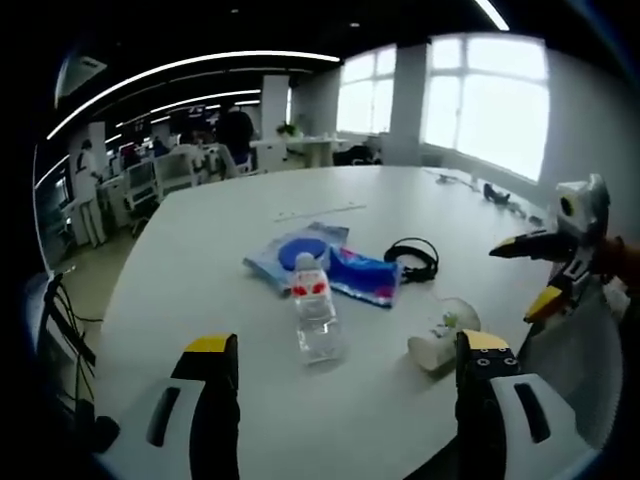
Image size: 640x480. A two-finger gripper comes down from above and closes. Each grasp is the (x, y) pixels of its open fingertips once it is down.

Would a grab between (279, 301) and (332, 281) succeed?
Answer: Yes

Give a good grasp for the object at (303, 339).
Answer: [[287, 310], [337, 304]]

